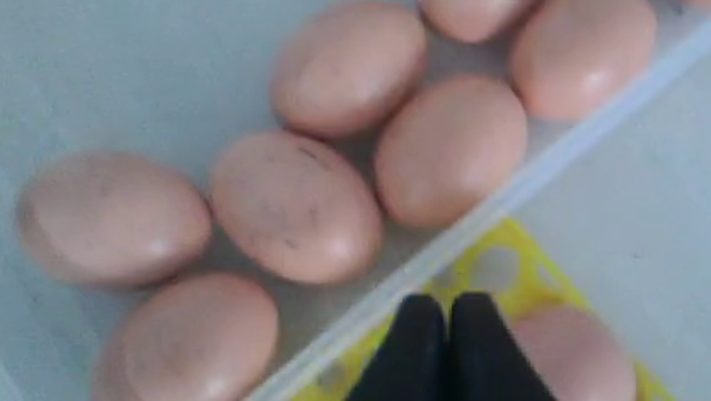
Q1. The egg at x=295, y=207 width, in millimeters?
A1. I'd put it at 41 millimeters.

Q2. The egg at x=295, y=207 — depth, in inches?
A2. Roughly 10.1 inches from the viewpoint.

